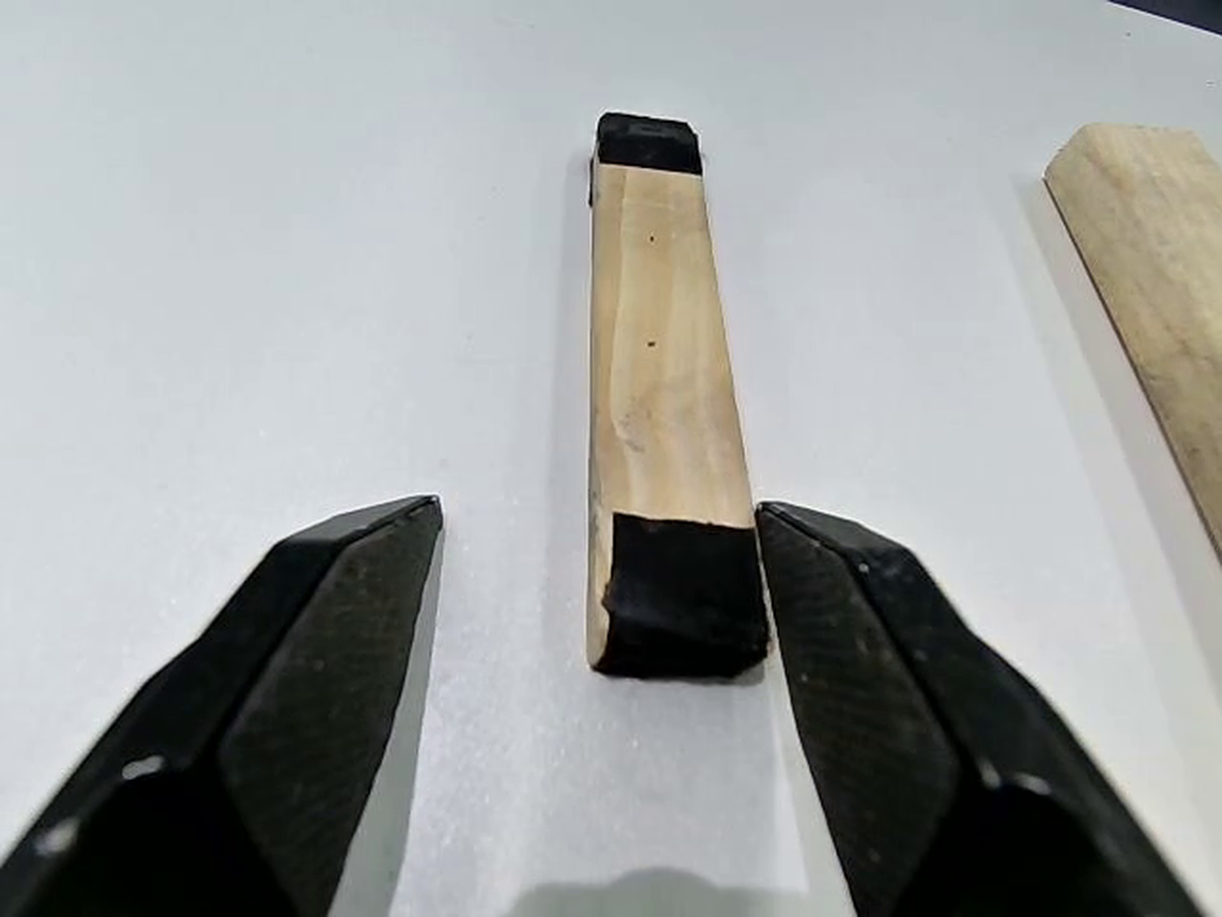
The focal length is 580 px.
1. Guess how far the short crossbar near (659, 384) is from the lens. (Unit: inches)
4
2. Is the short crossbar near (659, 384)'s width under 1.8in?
Yes
